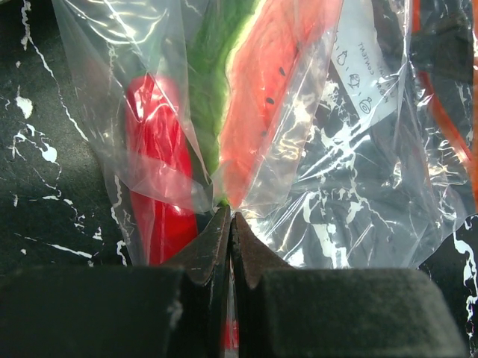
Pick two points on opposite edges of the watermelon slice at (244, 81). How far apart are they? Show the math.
Actual span ≈ 6.1 cm
Edges: (187, 51), (281, 100)
Apparent span = √((281 − 187)² + (100 − 51)²) = 106 px
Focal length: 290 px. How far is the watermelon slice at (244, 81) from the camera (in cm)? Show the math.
Depth = focal length × actual span / apparent span = 290 × 6.1 / 106 = 16.7 cm
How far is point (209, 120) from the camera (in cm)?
15.0
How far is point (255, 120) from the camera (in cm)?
16.6
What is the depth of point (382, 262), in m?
0.219
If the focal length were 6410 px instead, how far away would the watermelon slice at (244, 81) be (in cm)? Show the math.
Depth = focal length × actual span / apparent span = 6410 × 6.1 / 106 = 368.9 cm
